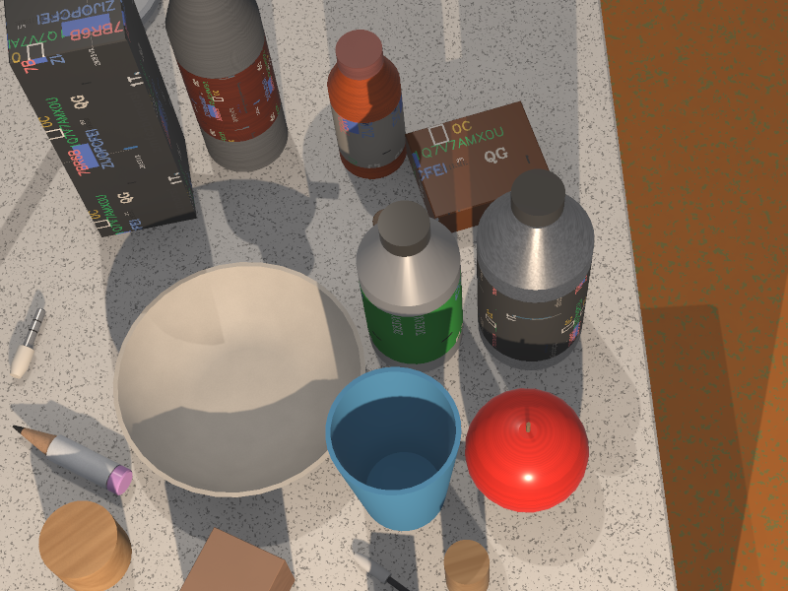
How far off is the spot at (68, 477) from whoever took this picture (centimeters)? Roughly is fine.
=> Approx. 88cm
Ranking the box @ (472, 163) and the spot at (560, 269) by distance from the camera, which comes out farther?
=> The box @ (472, 163)
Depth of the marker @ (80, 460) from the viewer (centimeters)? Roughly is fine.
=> Approx. 87cm
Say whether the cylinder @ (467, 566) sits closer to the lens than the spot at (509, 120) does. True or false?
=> True
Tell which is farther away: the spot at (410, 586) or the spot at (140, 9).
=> The spot at (140, 9)
